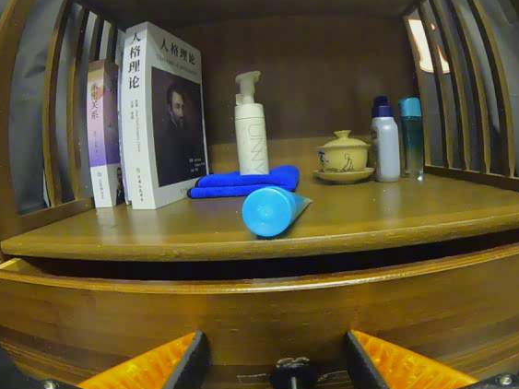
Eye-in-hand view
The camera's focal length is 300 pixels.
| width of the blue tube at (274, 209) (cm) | 3.3 |
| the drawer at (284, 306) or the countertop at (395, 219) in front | drawer |
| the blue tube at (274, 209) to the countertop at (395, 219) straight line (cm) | 9.3 |
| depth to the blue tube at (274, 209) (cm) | 18.4 |
